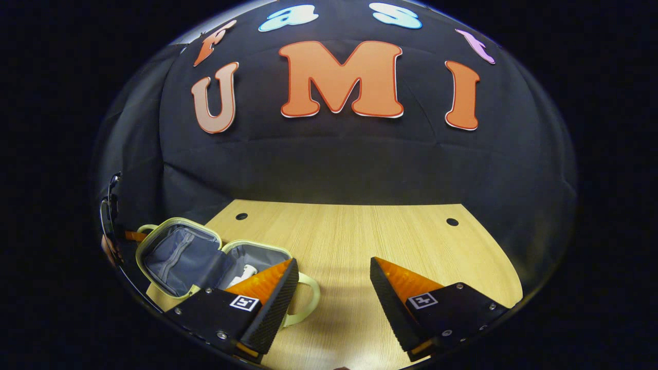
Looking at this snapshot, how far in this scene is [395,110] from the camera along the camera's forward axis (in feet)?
1.31

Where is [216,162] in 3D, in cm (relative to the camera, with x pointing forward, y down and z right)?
(56.6, -13.5, -47.8)

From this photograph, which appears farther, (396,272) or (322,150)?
(322,150)

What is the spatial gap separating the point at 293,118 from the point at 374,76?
278mm

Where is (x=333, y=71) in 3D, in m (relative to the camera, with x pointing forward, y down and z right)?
(0.345, -0.371, 0.007)

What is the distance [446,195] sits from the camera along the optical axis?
1.878 feet

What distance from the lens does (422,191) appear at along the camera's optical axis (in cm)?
57.5

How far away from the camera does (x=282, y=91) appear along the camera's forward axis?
0.39 m

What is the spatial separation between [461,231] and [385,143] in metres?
0.46

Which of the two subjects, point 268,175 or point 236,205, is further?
point 236,205

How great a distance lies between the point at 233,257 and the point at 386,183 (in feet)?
1.82

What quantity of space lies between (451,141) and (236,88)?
2.442 ft

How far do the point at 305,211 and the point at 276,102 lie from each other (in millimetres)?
450

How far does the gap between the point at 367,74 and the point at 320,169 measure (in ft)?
1.24

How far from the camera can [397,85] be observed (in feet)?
1.15

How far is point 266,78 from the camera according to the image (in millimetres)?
365

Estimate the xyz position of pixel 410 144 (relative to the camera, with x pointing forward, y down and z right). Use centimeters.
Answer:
(46.1, -16.3, 25.0)

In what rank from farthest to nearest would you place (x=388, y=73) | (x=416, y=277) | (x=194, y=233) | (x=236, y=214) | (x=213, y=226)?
(x=236, y=214)
(x=213, y=226)
(x=194, y=233)
(x=388, y=73)
(x=416, y=277)

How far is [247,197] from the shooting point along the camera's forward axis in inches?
26.71

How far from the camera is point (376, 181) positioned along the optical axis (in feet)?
1.86

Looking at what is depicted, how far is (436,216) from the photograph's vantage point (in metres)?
0.56

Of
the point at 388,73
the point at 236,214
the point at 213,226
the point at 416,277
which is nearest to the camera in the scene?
the point at 416,277

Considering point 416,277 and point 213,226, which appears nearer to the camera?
point 416,277
